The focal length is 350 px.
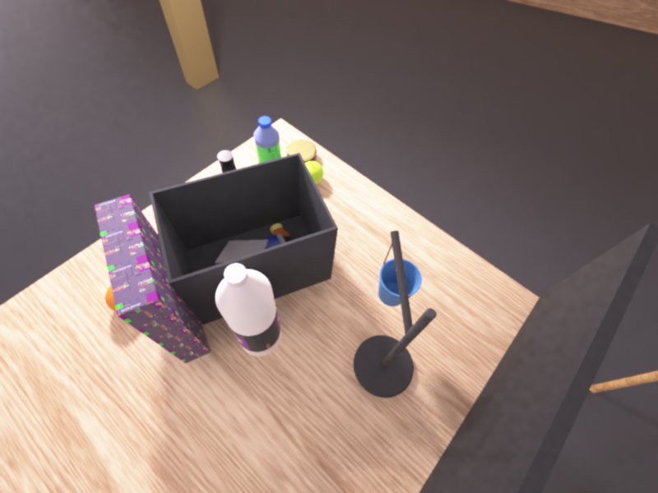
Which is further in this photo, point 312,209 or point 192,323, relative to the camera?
point 312,209

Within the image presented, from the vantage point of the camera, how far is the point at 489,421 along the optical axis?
22.67 inches

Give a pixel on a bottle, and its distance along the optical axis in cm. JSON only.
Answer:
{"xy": [249, 310], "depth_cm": 52.2}

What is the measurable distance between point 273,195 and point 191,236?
21.1 cm

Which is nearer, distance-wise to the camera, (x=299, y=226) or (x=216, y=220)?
(x=216, y=220)

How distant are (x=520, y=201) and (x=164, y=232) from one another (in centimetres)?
182.7

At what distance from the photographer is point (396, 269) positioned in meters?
0.545

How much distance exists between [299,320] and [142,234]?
0.373 metres

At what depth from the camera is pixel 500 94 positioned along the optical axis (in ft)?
7.662

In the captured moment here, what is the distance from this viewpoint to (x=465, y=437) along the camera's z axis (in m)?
0.620

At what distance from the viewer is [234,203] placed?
2.524 feet

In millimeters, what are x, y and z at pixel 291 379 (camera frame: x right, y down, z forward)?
(-76, 270, 713)

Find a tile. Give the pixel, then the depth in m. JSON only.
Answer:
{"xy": [240, 249], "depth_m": 0.766}

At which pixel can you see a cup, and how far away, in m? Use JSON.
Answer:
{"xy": [392, 284], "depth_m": 0.698}

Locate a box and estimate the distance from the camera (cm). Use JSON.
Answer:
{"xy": [145, 281], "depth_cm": 48.4}

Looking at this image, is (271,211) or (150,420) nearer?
(150,420)

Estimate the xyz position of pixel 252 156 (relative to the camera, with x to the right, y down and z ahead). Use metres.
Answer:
(-0.219, -0.259, 1.008)

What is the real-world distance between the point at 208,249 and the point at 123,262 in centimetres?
35.1

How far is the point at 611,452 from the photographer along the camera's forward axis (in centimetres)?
130.4

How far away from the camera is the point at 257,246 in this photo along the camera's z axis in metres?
0.773

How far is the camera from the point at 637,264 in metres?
0.529
